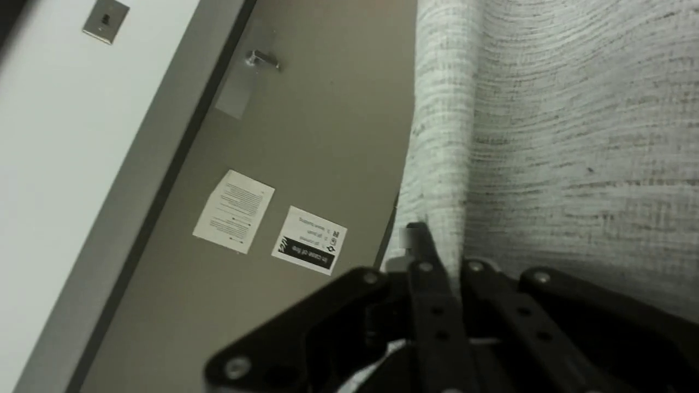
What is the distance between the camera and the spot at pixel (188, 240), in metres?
About 1.54 m.
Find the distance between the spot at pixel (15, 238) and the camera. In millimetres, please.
About 993 mm.
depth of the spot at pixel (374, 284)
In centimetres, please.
About 12 cm.
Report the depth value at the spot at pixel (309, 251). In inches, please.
About 68 in.
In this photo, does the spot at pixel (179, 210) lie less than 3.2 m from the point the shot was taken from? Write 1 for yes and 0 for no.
1
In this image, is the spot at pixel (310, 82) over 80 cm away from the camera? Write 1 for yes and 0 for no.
1
